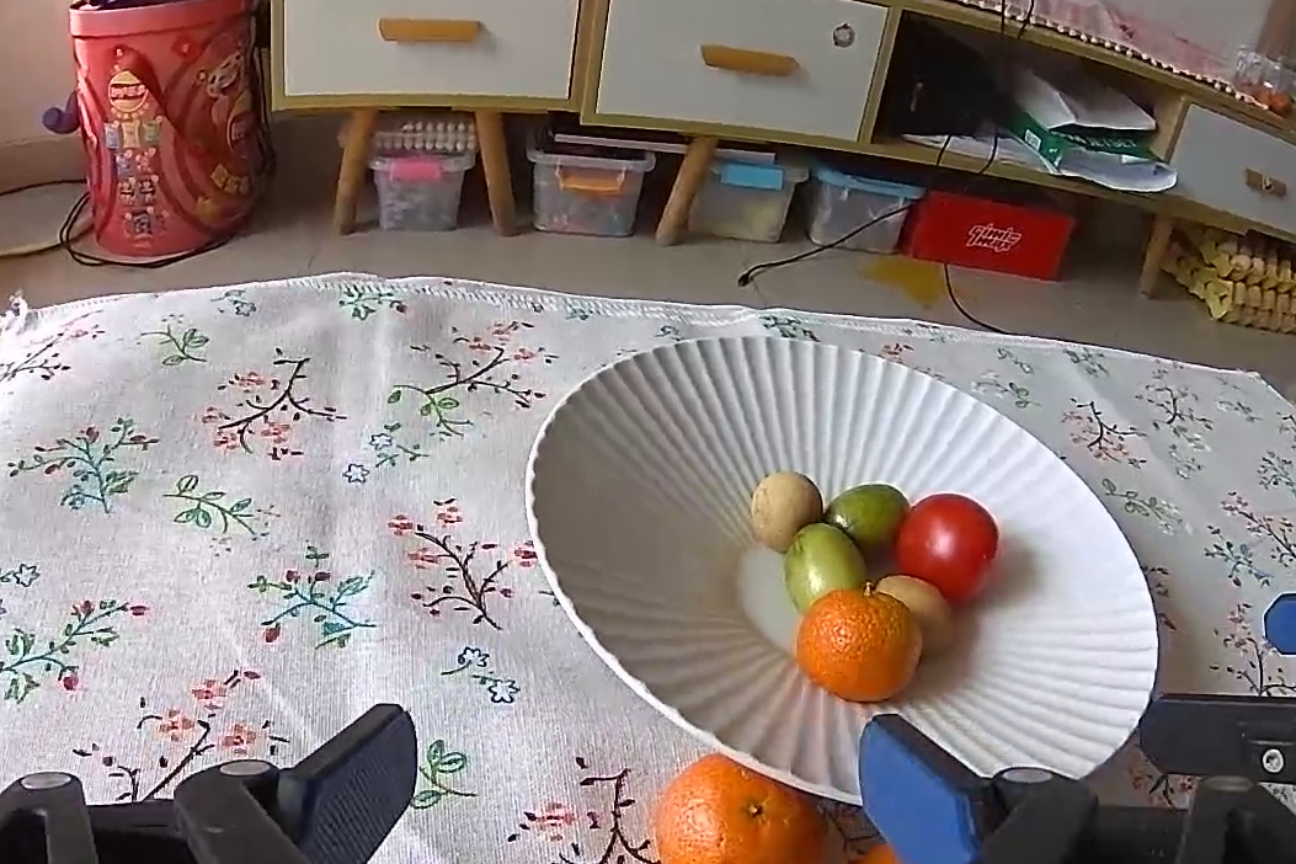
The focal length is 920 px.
Determine the physical width of the red tomato near (949, 542). Report lengths in centimetres.
Answer:
3.3 centimetres.
What's the distance to the red tomato near (949, 542) from the camera position? Report lengths in centimetres.
Answer:
28.2 centimetres.
Which is at a greater distance from the camera, the large orange near (737, 836) or the white ribbed plate near (649, 458)?
Answer:
The white ribbed plate.
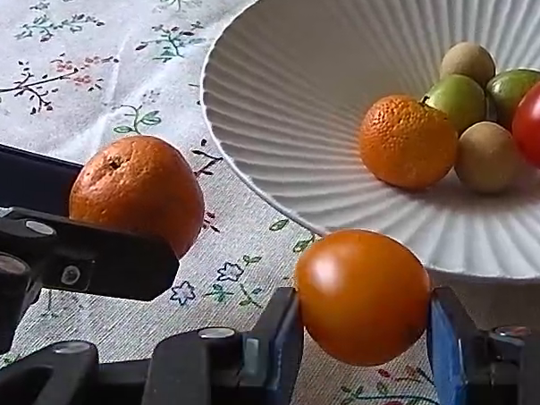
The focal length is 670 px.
Determine the physical width of the orange tomato near (360, 284). Report lengths in centimetres.
Answer:
2.7 centimetres.
What's the distance to the orange tomato near (360, 284) from the camera position? Report lengths in centimetres.
Answer:
13.1 centimetres.
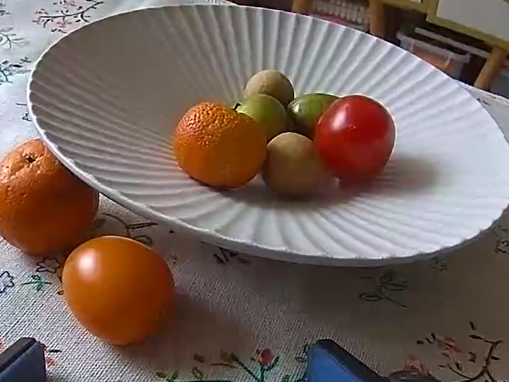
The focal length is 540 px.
Determine the physical width of the smaller orange fruit near (217, 146). Report lengths in centimetres.
Answer:
3.5 centimetres.
What's the distance to the smaller orange fruit near (217, 146) from the camera position? Report lengths in centimetres.
Answer:
19.5 centimetres.
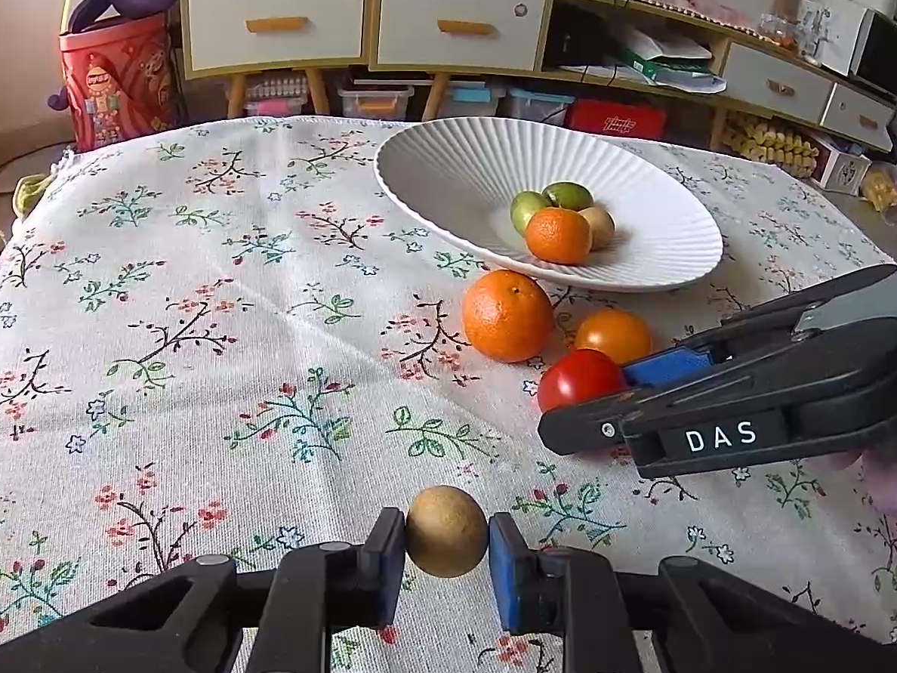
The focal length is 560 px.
What's the distance to the white ribbed plate near (455, 175) from the camera position? Report lengths in centimetres.
Answer:
33.7 centimetres.
